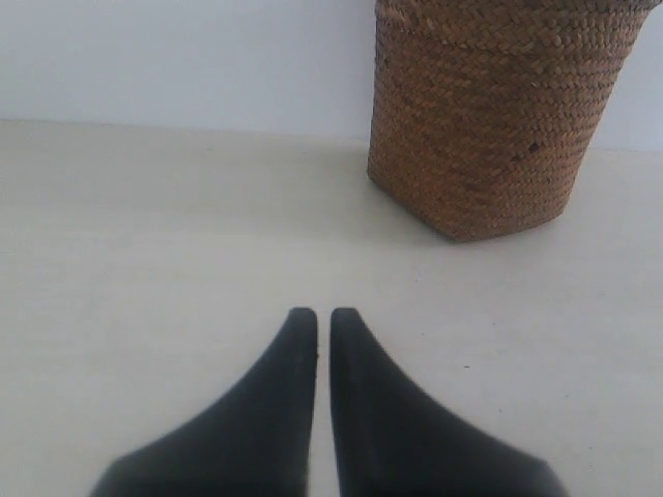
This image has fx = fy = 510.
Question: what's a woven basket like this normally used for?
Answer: It's normally used for holding or storing household items.

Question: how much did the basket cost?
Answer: I can't tell its price from the photo.

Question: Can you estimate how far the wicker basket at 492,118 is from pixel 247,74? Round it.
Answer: 33 cm

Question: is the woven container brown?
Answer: Yes, it's brown.

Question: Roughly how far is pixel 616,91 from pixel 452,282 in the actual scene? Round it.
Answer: 43 cm

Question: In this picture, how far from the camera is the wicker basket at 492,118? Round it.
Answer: 42 cm

